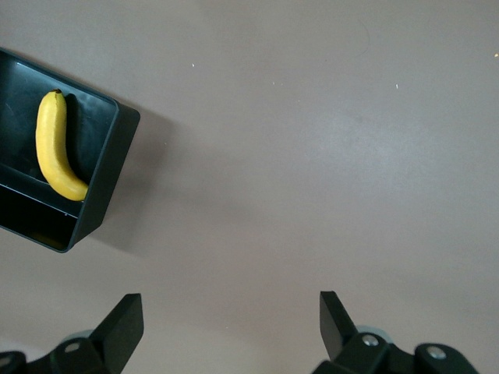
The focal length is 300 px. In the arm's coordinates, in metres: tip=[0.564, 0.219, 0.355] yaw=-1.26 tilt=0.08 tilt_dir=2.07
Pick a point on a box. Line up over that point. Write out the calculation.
Box: pixel (106, 167)
Where the gripper would land: (258, 196)
Error right in the image ≈ -0.225 m
Error up in the image ≈ 0.054 m
Image right, in the arm's axes = (cos(yaw), sin(yaw)) = (cos(-1.26), sin(-1.26)) = (0.306, -0.952)
Image up, in the arm's axes = (-sin(yaw), cos(yaw)) = (0.952, 0.306)
Move = error right × image right + error up × image up = -0.225 × (0.306, -0.952) + 0.054 × (0.952, 0.306) = (-0.017, 0.231) m
Target = tip + move = (0.564, 0.219) + (-0.017, 0.231) = (0.547, 0.450) m
Length of the move = √((-0.017)² + 0.231²) = 0.232 m
Lined up before moving (within 0.02 m)? 0.232 ≥ 0.02, so no
